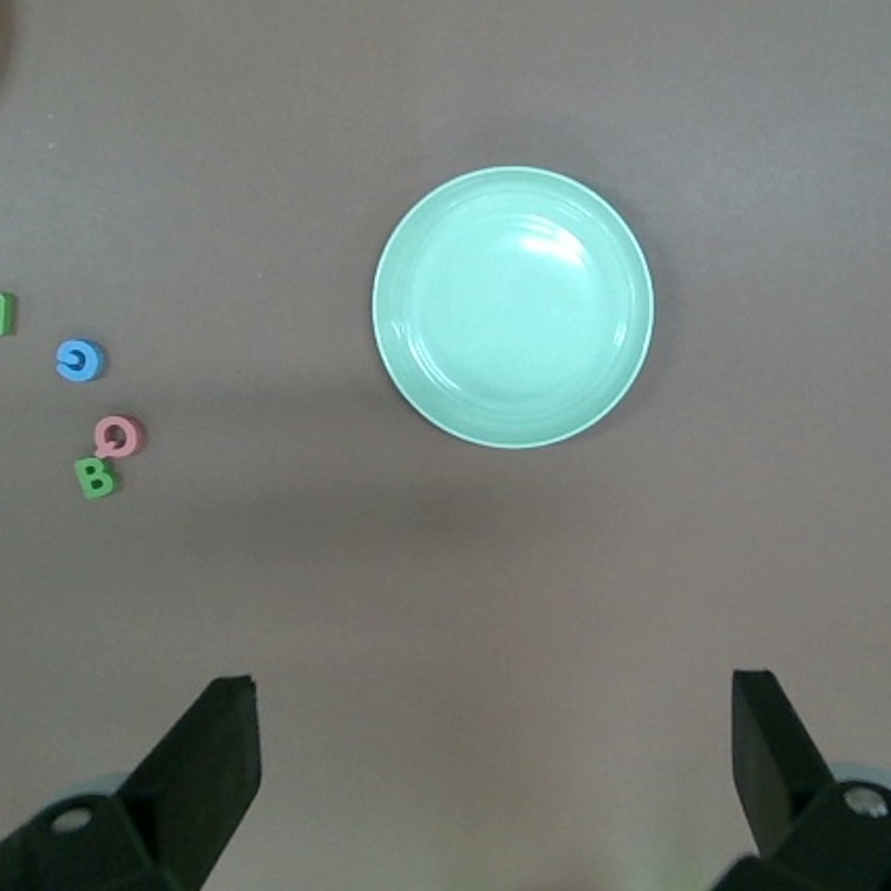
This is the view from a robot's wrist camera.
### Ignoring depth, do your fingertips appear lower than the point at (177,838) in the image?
no

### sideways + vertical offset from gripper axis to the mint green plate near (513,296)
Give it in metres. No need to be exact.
left: 0.01 m, up: 0.08 m

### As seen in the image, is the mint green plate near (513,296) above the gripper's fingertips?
yes

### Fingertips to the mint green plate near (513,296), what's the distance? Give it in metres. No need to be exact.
0.44 m

